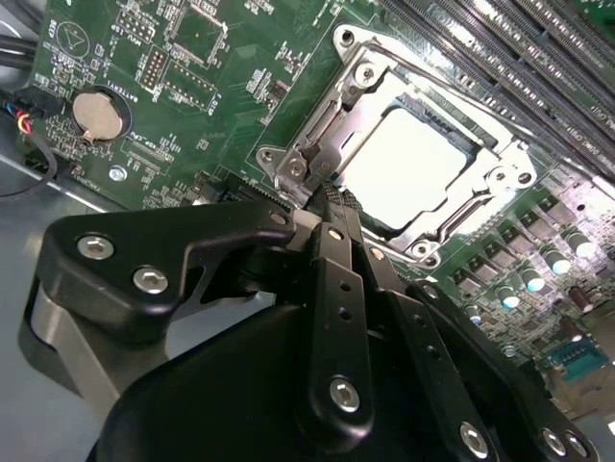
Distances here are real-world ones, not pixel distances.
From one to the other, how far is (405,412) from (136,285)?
2.19 inches

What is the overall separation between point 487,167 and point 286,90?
8.5cm

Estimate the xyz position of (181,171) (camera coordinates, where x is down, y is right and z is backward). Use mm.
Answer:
(-26, -55, -170)

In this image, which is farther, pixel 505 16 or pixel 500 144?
pixel 500 144

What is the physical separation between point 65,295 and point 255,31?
0.364 feet

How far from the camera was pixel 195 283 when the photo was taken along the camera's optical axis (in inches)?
3.60

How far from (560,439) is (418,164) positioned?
0.101m

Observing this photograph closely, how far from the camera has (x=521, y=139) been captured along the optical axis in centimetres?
15.0

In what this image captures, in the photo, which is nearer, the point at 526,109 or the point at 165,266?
the point at 165,266

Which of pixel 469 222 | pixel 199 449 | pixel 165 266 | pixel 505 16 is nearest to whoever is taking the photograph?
pixel 199 449

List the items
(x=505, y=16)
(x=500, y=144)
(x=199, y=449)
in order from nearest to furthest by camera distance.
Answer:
(x=199, y=449) → (x=505, y=16) → (x=500, y=144)

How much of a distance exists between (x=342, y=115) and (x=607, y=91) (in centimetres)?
9.7

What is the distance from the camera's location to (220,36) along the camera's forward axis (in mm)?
138

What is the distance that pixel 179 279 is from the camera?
7.3cm

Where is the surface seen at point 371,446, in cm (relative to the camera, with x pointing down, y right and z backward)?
(3.6, 1.1, -6.3)

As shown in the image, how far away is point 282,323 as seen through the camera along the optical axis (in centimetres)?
8.1

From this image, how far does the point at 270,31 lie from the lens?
136 mm

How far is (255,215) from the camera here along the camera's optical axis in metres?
0.106

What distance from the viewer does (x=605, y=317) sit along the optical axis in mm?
191

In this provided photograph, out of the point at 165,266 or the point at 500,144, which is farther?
the point at 500,144

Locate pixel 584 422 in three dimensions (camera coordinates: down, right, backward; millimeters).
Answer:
(101, 147, -198)

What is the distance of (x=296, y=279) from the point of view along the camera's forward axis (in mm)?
112

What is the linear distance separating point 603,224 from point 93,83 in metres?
0.226
